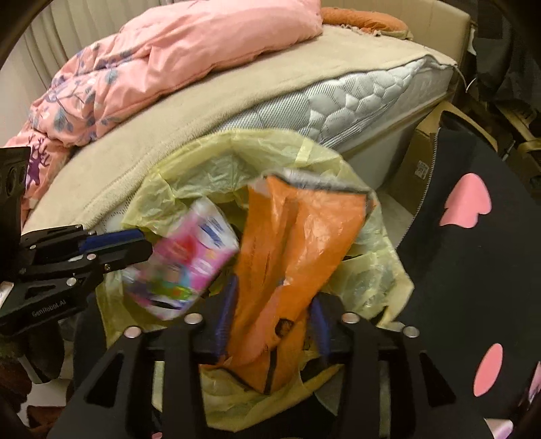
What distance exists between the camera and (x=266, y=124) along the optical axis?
0.220m

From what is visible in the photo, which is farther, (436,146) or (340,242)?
(436,146)

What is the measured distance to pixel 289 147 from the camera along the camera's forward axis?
0.520ft

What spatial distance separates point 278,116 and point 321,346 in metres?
0.233

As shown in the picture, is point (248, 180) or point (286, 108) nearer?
point (248, 180)

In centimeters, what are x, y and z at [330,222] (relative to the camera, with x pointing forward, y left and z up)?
(9.9, -2.9, 0.2)

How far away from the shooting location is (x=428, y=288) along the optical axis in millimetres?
95

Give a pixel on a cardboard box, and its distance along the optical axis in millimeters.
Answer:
[419,169], 523 millimeters

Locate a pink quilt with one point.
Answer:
[175, 57]

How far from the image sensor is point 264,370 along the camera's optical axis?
0.094 metres

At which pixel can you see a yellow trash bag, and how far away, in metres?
[202,172], 0.179 metres

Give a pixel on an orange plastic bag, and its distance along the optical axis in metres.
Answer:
(298, 236), 0.101 metres

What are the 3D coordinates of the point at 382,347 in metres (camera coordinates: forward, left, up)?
(0.062, -0.043, -0.047)

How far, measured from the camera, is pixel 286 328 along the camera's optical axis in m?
0.094

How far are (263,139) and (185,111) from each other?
13.3 centimetres

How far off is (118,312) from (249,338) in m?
0.111

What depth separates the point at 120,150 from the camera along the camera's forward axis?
0.206m

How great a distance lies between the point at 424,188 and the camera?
1.789 feet

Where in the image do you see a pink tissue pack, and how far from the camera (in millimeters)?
(189, 267), 176 millimeters

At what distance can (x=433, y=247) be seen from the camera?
0.110 m

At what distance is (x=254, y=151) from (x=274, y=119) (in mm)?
83

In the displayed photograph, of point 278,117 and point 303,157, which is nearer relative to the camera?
point 303,157
